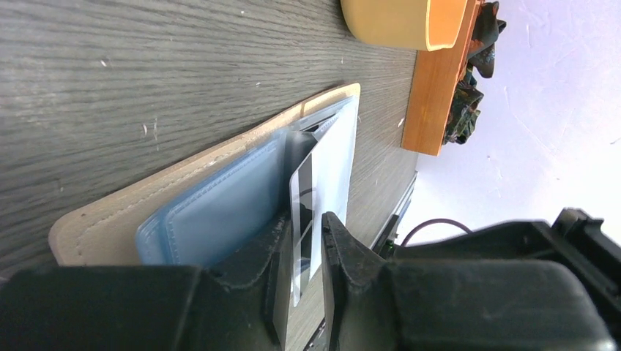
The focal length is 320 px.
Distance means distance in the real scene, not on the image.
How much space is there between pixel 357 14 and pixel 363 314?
0.438 feet

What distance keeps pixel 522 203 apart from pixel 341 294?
705 mm

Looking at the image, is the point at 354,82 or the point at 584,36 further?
the point at 584,36

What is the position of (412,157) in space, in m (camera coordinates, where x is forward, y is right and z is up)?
(0.577, 0.186, 0.037)

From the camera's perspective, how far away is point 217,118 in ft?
0.316

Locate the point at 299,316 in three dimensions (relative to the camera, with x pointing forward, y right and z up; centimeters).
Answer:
(21.5, -0.8, -9.5)

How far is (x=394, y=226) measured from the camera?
19.59 inches

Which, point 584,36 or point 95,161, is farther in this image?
point 584,36

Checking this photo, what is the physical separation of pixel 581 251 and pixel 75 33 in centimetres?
22.4

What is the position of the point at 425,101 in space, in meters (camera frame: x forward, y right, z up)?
(0.377, 0.137, 0.091)

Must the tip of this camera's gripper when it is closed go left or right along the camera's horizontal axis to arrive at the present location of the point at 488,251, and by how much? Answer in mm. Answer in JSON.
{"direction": "right", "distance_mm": 102}

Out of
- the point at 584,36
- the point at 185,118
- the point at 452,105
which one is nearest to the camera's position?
the point at 185,118

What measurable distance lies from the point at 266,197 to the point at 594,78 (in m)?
0.644

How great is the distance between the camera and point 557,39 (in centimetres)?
51.8

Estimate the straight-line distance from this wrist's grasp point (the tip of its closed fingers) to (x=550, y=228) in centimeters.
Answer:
13.7

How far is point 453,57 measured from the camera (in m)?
0.341

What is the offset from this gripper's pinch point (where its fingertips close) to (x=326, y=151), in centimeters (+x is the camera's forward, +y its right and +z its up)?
(0.5, 1.0, 3.0)

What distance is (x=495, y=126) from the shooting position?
1.966 feet

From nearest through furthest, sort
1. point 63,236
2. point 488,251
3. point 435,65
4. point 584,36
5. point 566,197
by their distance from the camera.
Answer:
point 63,236
point 488,251
point 435,65
point 584,36
point 566,197

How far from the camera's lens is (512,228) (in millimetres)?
177

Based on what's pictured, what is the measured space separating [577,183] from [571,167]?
0.106 feet

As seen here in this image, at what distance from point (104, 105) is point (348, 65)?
14.0 cm

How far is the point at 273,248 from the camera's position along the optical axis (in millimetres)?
93

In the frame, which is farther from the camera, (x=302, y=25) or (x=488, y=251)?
(x=488, y=251)

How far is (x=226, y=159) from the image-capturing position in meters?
0.103

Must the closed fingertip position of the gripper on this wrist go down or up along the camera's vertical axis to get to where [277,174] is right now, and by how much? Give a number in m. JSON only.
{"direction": "up", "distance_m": 0.019}

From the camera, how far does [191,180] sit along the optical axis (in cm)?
9.1
